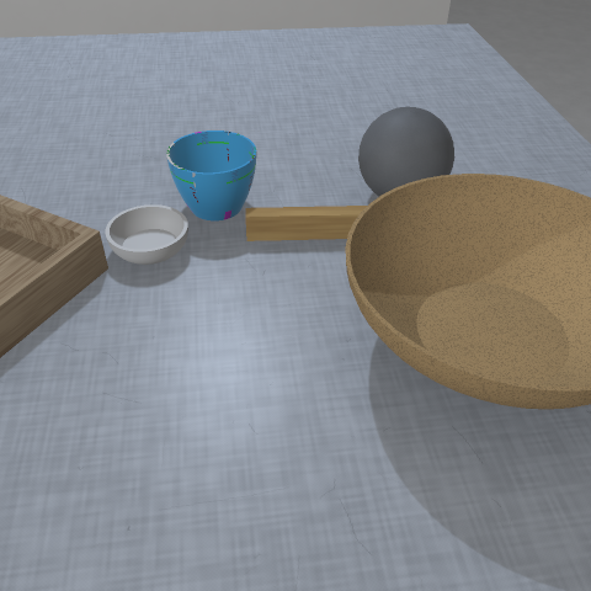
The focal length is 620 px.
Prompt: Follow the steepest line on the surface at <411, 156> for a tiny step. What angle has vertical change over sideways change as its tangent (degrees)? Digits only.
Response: 62

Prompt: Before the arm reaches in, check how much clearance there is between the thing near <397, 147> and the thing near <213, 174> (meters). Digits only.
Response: 0.072

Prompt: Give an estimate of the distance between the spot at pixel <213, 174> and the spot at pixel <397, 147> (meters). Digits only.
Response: 0.120

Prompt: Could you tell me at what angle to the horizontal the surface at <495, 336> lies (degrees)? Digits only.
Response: 0

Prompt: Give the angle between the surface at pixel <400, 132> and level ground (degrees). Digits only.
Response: 36

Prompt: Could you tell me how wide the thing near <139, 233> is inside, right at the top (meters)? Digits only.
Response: 0.047

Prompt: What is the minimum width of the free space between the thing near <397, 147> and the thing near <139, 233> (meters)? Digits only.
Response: 0.126

